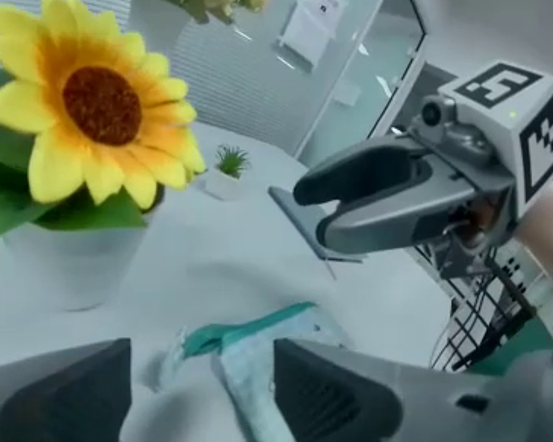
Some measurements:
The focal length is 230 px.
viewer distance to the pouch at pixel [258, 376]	15 centimeters
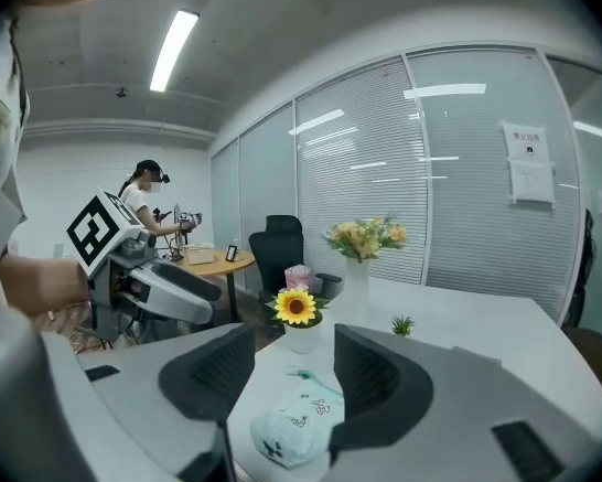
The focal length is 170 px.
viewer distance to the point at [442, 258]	87 centimeters
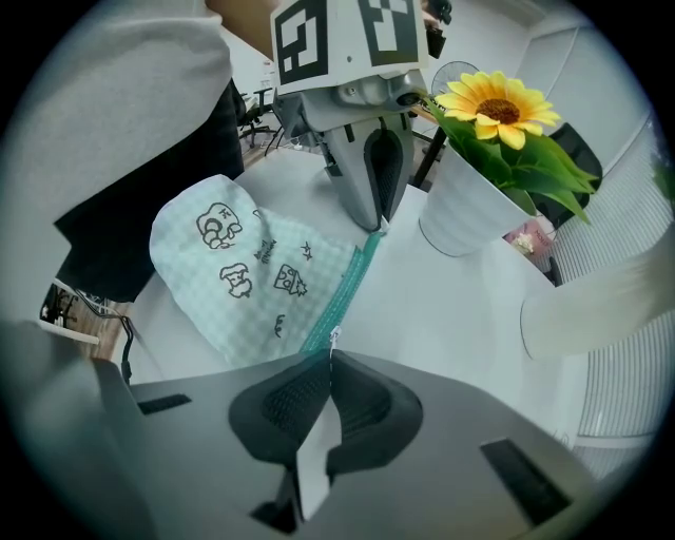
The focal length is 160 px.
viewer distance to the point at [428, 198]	15 centimeters
